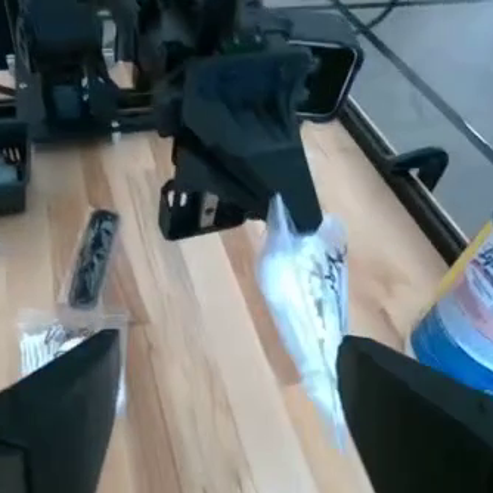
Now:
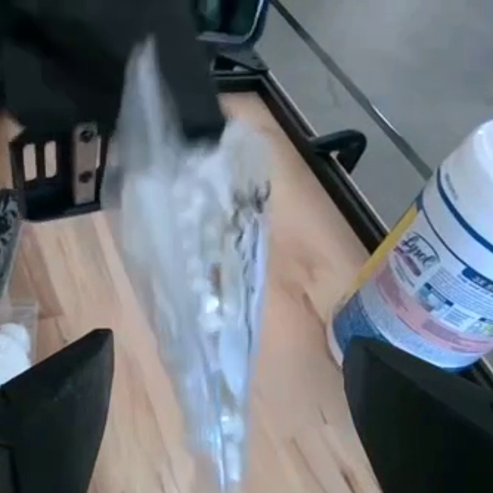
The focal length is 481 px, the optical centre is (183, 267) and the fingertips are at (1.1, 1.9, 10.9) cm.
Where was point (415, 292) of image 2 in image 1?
out of view
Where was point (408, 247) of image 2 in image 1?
[484, 259]
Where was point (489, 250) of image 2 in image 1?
out of view
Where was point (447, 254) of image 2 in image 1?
out of view
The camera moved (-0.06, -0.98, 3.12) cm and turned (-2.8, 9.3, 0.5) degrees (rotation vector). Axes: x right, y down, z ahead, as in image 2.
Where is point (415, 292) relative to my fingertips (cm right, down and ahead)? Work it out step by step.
In image 1: out of view, so can't triangulate
Estimated depth: about 31.6 cm
Right of the camera: about 15.4 cm
Down from the camera: about 1.7 cm
From the fingertips = (right, down, depth) - fingertips = (15.4, 1.7, 31.6) - (1.1, 1.9, 10.9) = (14.3, -0.2, 20.7) cm
Between the fingers? no
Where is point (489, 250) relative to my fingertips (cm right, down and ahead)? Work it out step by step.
In image 1: out of view, so can't triangulate
Estimated depth: about 26.7 cm
Right of the camera: about 17.2 cm
Down from the camera: about -1.0 cm
From the fingertips = (right, down, depth) - fingertips = (17.2, -1.0, 26.7) - (1.1, 1.9, 10.9) = (16.1, -2.9, 15.8) cm
Between the fingers? no
